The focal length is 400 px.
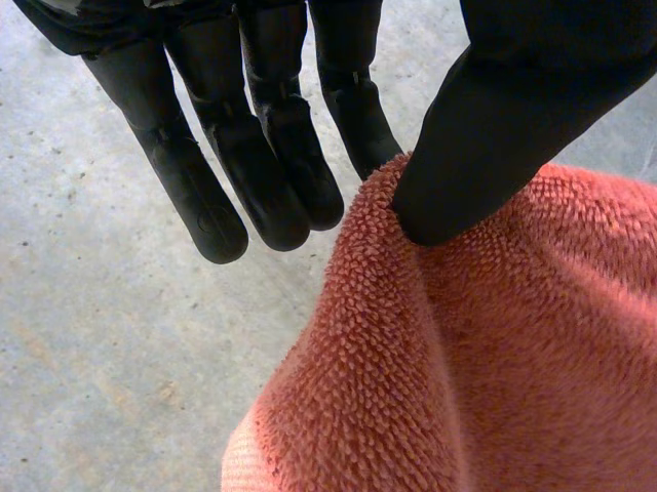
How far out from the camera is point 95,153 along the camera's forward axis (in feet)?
2.314

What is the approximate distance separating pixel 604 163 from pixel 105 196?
3.430 ft

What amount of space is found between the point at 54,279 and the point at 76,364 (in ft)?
0.463

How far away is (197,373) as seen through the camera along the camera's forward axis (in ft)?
2.102

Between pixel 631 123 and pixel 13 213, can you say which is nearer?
pixel 13 213

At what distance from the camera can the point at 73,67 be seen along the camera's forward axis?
74.0cm

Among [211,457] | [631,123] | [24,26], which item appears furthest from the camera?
[631,123]

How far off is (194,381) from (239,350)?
8.4 cm

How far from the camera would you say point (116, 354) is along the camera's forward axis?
0.627 m

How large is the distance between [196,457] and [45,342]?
0.955 ft

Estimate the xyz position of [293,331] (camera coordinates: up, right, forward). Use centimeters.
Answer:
(-14.0, -6.2, 68.6)

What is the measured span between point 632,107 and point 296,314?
0.970 m

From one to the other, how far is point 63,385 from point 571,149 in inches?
42.97

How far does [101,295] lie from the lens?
64.5cm

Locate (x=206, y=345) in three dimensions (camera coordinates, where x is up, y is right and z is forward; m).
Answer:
(-0.157, -0.200, 0.655)

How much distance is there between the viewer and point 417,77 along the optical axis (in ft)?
2.899

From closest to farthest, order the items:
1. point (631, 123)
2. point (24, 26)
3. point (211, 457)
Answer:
point (211, 457)
point (24, 26)
point (631, 123)

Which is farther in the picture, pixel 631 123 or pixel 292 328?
pixel 631 123

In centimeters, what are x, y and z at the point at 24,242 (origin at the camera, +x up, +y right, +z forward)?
(1.1, -49.3, 64.4)

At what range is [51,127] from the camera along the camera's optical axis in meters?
0.703

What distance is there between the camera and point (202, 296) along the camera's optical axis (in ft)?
2.213

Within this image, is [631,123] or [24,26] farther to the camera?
[631,123]

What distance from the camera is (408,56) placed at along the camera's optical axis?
89.3 cm
